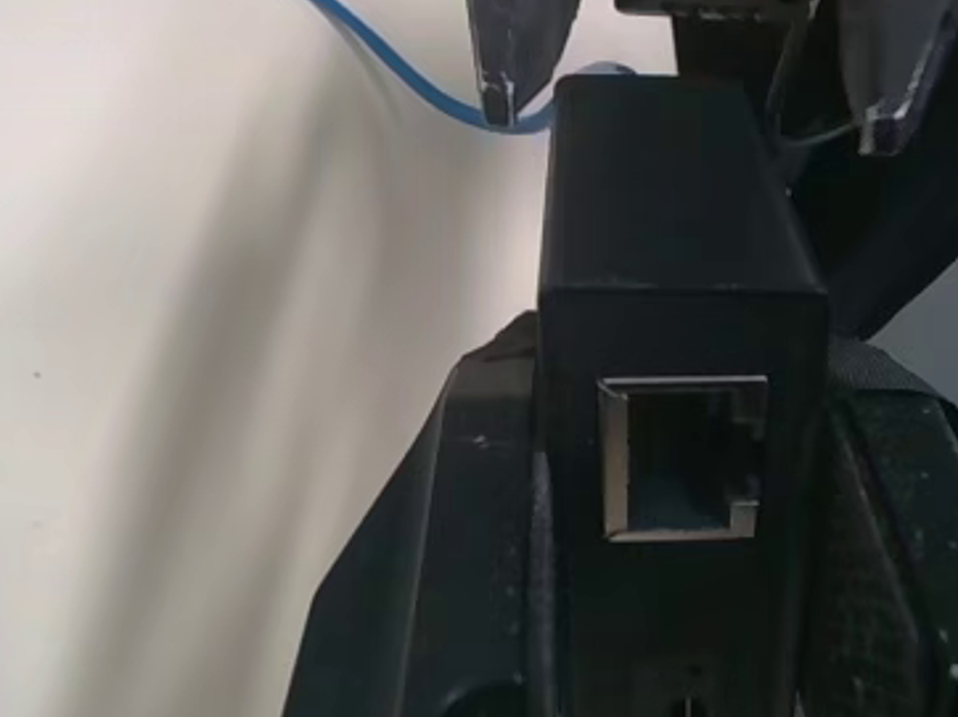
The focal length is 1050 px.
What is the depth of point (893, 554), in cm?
6.3
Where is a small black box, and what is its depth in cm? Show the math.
Location: (681, 424)
Endpoints: (546, 460), (808, 460)
Size in pixels = 808 - 546 = 262 px
True size ≈ 1.9 cm
Depth = focal length * true size / size in pixels = 1050 * 1.9 / 262 = 7.6 cm
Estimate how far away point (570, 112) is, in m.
0.102
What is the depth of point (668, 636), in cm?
7.9
